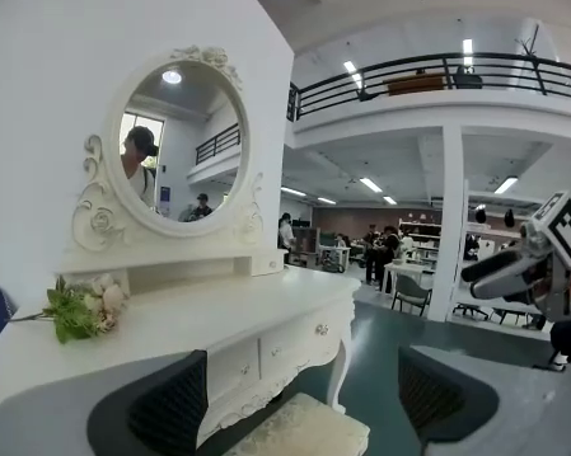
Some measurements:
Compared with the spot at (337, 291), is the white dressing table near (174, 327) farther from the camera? No.
